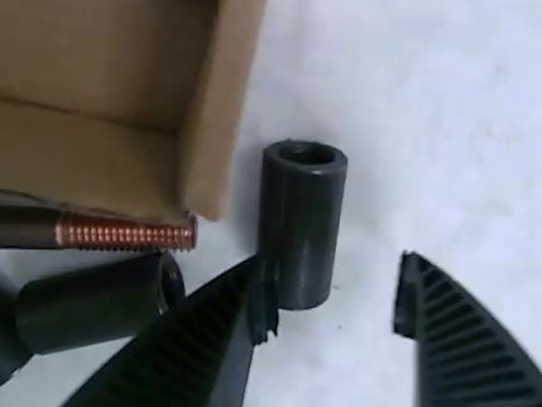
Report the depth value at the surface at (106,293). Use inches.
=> 5.2 inches, roughly.
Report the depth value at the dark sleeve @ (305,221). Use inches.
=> 4.8 inches, roughly.
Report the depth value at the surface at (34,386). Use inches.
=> 6.2 inches, roughly.
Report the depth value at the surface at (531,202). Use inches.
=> 5.3 inches, roughly.
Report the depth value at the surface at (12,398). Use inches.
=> 6.3 inches, roughly.
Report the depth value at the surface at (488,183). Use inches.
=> 5.3 inches, roughly.
